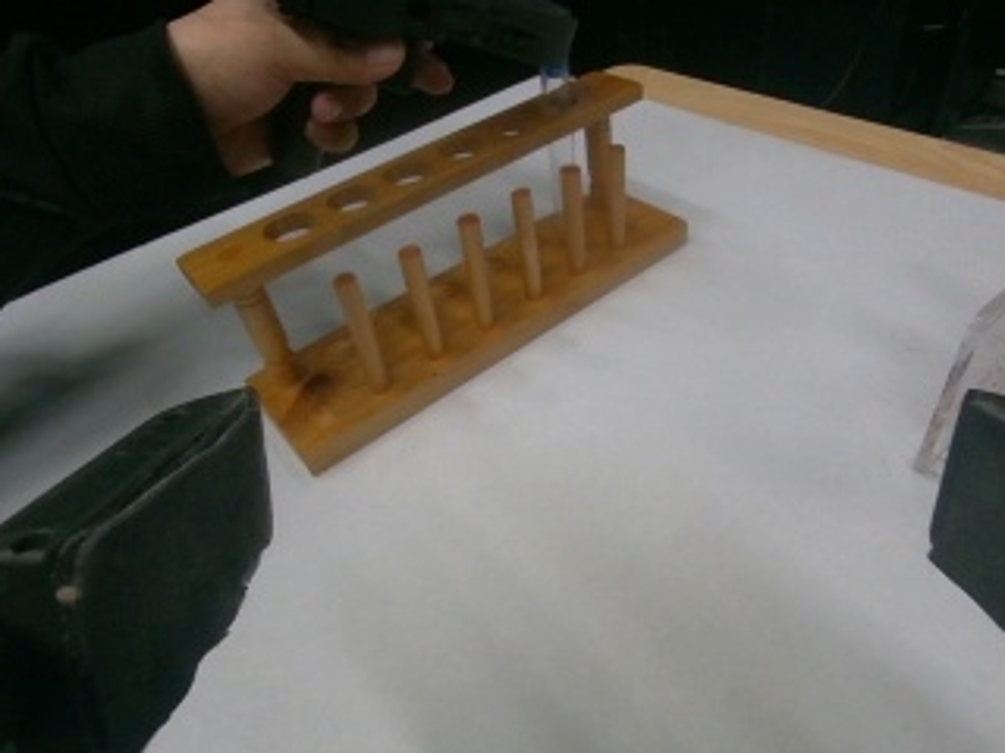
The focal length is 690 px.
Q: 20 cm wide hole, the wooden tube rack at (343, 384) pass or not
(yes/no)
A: Yes.
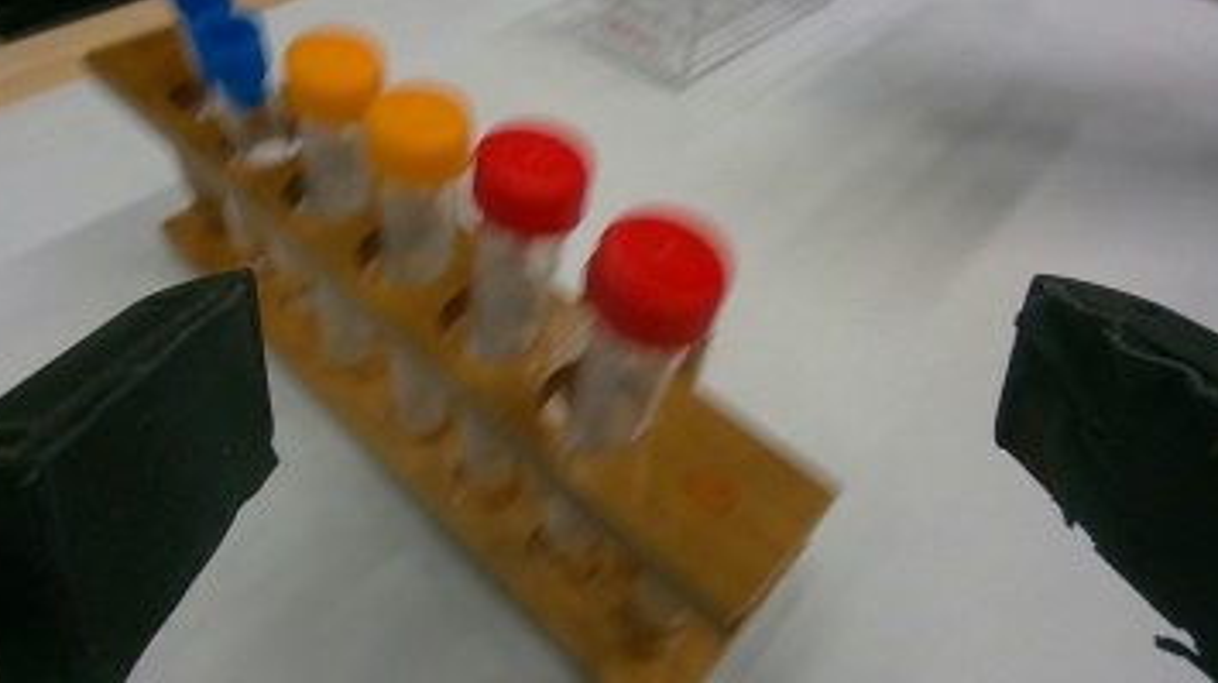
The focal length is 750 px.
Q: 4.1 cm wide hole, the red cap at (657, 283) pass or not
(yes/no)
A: Yes.
